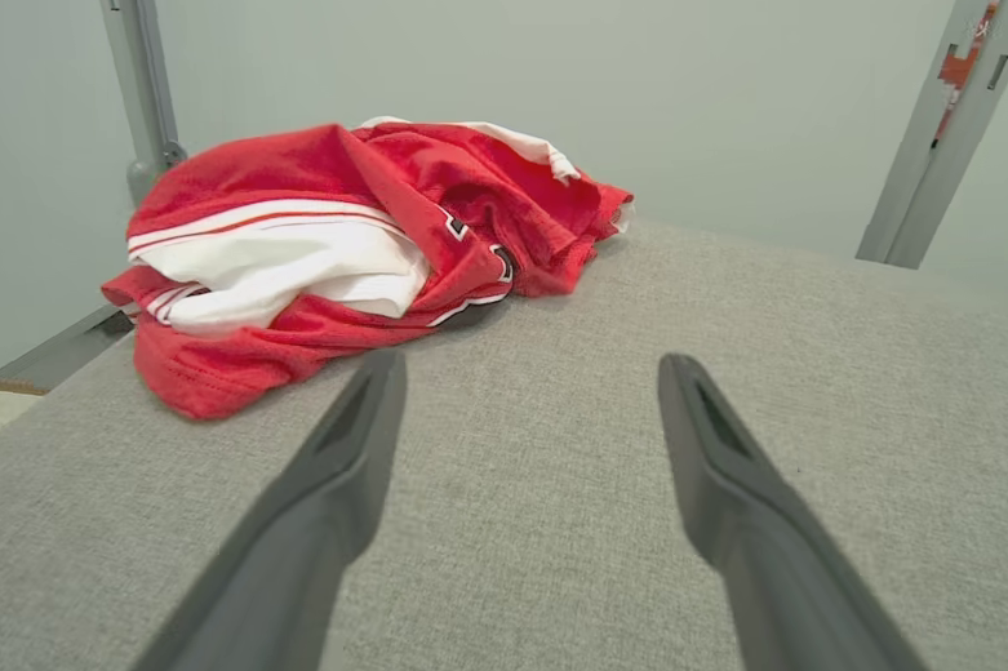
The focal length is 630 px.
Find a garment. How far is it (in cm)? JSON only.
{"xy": [380, 225], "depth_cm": 32.5}
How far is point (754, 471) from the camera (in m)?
0.079
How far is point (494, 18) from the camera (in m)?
0.736
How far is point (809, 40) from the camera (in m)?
0.662
